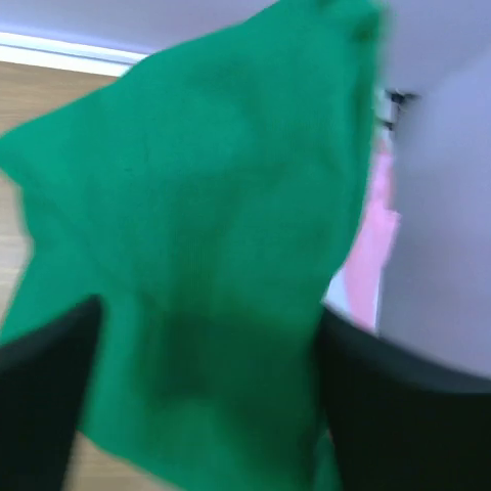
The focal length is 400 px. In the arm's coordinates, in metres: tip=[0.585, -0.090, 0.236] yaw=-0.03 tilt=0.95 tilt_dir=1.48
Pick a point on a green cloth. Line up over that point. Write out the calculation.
Green cloth: pixel (266, 158)
Where the gripper would land: (190, 287)
Offset right in the image ≈ 0.022 m
Offset up in the image ≈ 0.051 m
Image right, in the arm's axes = (cos(yaw), sin(yaw)) = (cos(-0.03), sin(-0.03)) = (1.000, -0.030)
Image up, in the arm's axes = (-sin(yaw), cos(yaw)) = (0.030, 1.000)
Move = offset right × image right + offset up × image up = 0.022 × (1.000, -0.030) + 0.051 × (0.030, 1.000) = (0.024, 0.050) m
Goal = tip + move = (0.585, -0.090) + (0.024, 0.050) = (0.609, -0.040) m
Length of the move = √(0.024² + 0.050²) = 0.055 m
Lined up before the move (within 0.02 m)? 0.055 ≥ 0.02, so no
